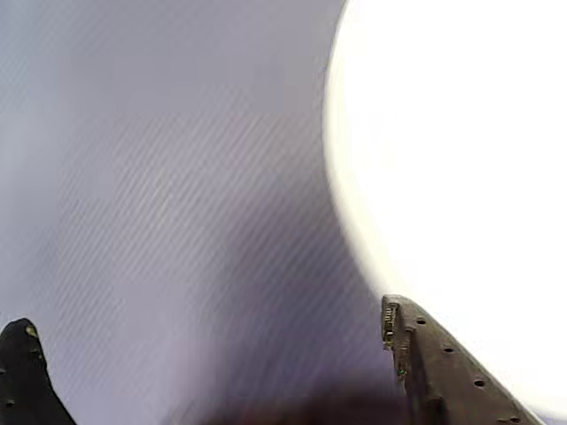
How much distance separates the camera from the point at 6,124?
271 millimetres

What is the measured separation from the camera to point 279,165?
23.7cm

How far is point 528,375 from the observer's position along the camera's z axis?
0.20 metres

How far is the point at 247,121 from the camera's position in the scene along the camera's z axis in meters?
0.24

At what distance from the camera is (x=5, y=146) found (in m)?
0.27

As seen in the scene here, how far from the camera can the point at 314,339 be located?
23.9 centimetres

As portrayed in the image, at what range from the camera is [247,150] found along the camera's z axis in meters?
0.24
